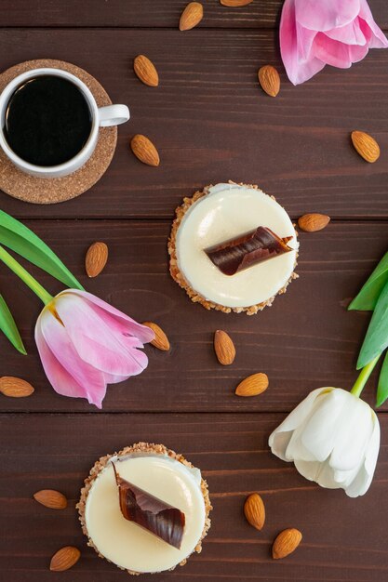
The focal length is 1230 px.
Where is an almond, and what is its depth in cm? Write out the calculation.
Pixel: (255, 510)
Opposite edges: (252, 493), (259, 529)
Apparent span = √((259 - 252)² + (529 - 493)²) = 37 px
Actual span ≈ 2.4 cm
Distance from the camera = focal length × actual span / apparent span = 1230 × 2.4 / 37 = 79.8 cm
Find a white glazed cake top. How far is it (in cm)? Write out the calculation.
Pixel: (224, 227)
Opposite edges: (221, 184), (245, 306)
Apparent span = √((245 - 221)² + (306 - 184)²) = 124 px
Actual span ≈ 7.8 cm
Distance from the camera = focal length × actual span / apparent span = 1230 × 7.8 / 124 = 77.4 cm
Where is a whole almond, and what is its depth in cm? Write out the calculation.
Pixel: (96, 258)
Opposite edges: (90, 276), (100, 243)
Apparent span = √((100 - 90)² + (276 - 243)²) = 34 px
Actual span ≈ 2.2 cm
Distance from the camera = focal length × actual span / apparent span = 1230 × 2.2 / 34 = 79.6 cm
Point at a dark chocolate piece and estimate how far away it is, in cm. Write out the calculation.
Pixel: (150, 512)
Opposite edges: (112, 463), (181, 537)
Apparent span = √((181 - 112)² + (537 - 463)²) = 101 px
Actual span ≈ 6.2 cm
Distance from the camera = focal length × actual span / apparent span = 1230 × 6.2 / 101 = 75.5 cm
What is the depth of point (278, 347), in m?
0.799
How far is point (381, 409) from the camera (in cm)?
80.0
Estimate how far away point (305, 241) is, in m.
0.801
